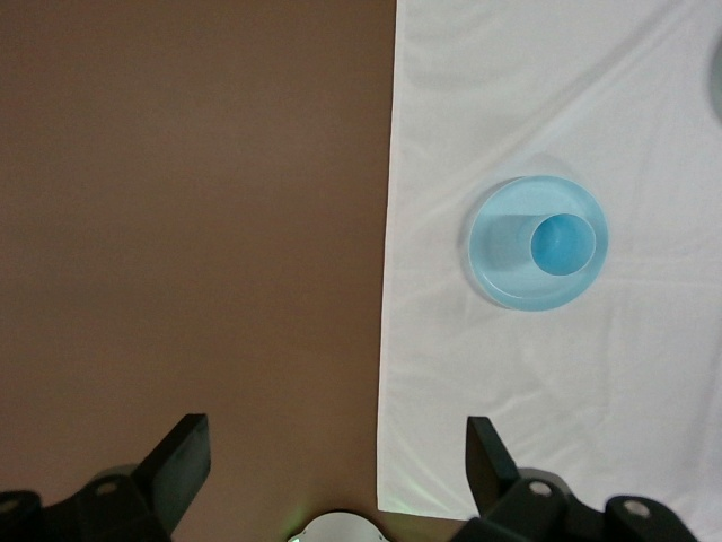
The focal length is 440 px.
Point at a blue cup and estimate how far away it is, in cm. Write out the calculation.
Location: (563, 244)
Edge pixels: (531, 244), (593, 244)
Span in pixels = 593 - 531 = 62 px
Physical span ≈ 7.9 cm
Distance from the camera = focal length × physical span / span in pixels = 440 × 7.9 / 62 = 56.1 cm
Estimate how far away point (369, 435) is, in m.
0.682
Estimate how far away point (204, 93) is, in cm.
58.4
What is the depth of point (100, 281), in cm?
65.2
